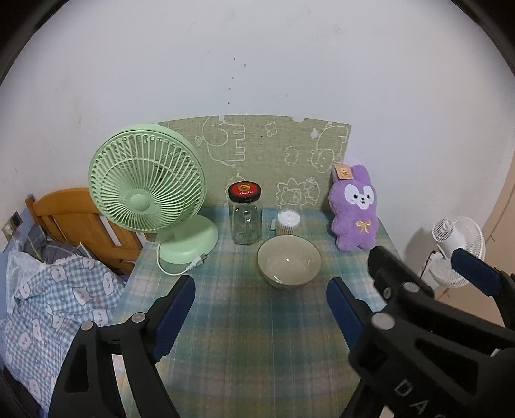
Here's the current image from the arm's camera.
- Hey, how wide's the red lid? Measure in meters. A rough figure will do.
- About 0.07 metres.
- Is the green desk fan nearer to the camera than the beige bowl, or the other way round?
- The green desk fan.
